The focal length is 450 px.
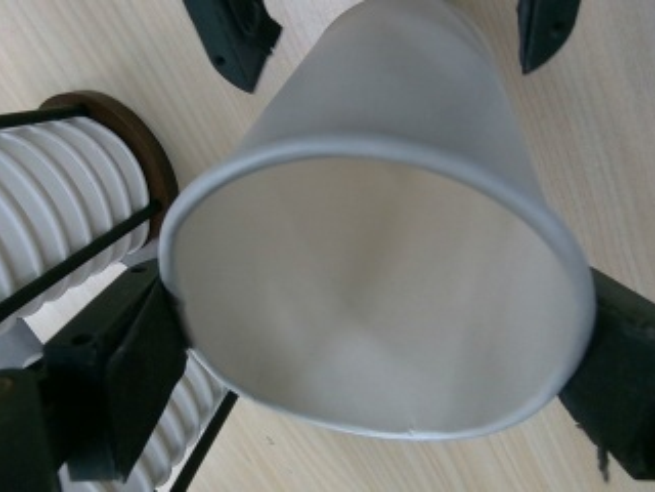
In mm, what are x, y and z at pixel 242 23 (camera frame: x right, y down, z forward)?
(-20, -53, 106)

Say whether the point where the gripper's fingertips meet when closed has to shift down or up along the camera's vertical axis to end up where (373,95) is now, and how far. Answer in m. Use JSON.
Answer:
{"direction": "up", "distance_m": 0.029}

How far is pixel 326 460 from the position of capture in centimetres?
32.0

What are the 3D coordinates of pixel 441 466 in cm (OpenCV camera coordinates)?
(7.1, 13.8, 27.9)

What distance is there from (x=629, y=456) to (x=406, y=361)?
0.145 ft

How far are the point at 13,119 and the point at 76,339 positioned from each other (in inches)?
7.54

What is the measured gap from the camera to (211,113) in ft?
0.731

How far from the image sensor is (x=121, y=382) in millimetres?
65

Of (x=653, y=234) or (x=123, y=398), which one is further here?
(x=653, y=234)

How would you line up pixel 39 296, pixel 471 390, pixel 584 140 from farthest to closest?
pixel 39 296 → pixel 584 140 → pixel 471 390

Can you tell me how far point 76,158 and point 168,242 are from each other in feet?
0.567

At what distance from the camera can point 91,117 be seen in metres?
0.237

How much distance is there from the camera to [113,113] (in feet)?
0.760

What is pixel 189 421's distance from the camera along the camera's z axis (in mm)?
209

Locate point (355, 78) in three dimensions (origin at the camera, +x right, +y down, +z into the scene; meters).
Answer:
(0.004, -0.026, 0.069)

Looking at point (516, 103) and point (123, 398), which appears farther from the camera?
point (516, 103)

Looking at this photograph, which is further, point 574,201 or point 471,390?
point 574,201

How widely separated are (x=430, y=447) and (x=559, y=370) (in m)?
0.226

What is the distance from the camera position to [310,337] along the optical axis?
104 mm

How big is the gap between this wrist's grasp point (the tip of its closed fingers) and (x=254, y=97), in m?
0.131

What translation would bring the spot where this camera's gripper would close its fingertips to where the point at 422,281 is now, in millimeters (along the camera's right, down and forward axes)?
(17, 2, 1)

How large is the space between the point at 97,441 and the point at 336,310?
0.060 metres

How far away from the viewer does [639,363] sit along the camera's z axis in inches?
2.51

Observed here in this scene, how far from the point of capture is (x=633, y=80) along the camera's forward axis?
0.508 feet

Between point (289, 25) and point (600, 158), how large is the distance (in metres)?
0.136

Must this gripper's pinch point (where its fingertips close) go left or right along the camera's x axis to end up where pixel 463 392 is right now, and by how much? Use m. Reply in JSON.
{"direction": "right", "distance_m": 0.021}

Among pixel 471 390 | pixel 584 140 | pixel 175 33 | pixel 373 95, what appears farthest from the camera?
pixel 175 33
